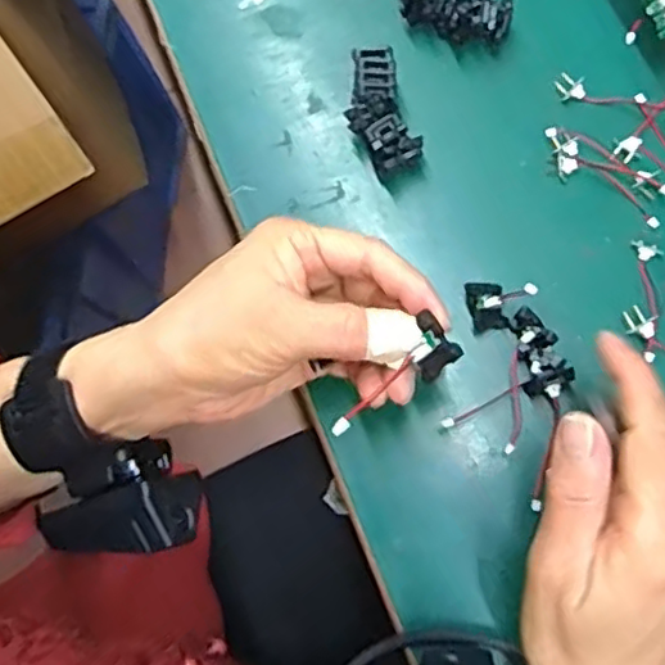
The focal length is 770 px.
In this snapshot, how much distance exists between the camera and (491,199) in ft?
1.294

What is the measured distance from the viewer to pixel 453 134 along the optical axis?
0.405m

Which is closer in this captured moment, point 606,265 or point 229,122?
point 606,265

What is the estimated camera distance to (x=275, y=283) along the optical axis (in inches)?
12.02

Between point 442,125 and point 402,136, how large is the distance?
0.036 metres

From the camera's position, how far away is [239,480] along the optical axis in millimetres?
580

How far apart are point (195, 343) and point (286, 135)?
0.529 ft

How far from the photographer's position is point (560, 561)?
274 mm

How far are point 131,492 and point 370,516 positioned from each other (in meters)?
0.113

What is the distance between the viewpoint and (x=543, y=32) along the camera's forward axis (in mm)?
406

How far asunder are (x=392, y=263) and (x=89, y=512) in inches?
6.55

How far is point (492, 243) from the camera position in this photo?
0.388m

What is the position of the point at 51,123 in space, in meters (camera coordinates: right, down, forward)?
(-0.188, -0.145, 0.528)

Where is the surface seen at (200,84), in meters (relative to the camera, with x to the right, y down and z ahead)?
(-0.073, -0.142, 0.428)

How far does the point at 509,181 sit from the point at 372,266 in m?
0.128

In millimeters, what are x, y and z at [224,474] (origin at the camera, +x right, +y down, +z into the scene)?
(-76, 98, 587)

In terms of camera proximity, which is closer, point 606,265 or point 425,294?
point 425,294

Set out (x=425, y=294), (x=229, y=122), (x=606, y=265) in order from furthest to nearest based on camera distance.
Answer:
(x=229, y=122) → (x=606, y=265) → (x=425, y=294)

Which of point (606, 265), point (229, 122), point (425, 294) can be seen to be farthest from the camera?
point (229, 122)

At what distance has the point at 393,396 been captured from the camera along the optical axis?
11.83 inches

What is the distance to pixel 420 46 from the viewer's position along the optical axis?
41.5 cm

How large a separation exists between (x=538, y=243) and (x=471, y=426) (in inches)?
3.85
